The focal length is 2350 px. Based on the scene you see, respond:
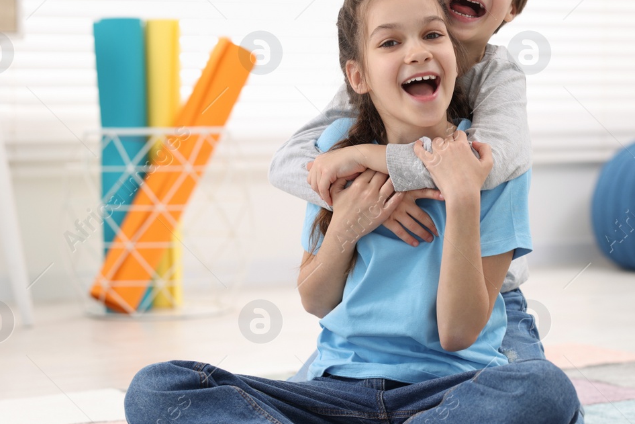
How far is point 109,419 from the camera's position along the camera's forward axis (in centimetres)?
324

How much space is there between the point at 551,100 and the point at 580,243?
0.47 meters

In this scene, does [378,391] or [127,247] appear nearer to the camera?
[378,391]

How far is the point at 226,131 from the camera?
18.5 ft

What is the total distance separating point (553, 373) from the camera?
2238 mm

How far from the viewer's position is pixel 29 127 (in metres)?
5.79

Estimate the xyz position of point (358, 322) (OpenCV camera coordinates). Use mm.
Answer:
(42, 116, 2452)

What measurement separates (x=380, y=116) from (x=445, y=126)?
78 millimetres

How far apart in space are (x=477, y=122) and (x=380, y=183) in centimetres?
16

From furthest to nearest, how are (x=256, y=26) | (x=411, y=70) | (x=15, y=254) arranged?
(x=256, y=26) > (x=15, y=254) > (x=411, y=70)

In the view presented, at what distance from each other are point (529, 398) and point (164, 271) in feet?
10.8

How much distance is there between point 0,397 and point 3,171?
1.50 meters

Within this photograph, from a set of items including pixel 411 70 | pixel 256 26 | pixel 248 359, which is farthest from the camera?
pixel 256 26

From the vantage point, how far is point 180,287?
549 centimetres

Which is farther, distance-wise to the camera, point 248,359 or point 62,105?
point 62,105

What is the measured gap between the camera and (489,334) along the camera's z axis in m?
2.57

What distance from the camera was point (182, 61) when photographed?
6121 mm

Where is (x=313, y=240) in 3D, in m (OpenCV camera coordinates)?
(0.00, 0.03, 2.63)

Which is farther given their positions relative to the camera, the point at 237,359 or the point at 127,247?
the point at 127,247

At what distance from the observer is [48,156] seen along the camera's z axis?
579cm

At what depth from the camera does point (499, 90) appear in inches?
104

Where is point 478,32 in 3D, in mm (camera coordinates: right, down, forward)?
(190, -211, 2757)

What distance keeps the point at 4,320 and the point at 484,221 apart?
2.87m
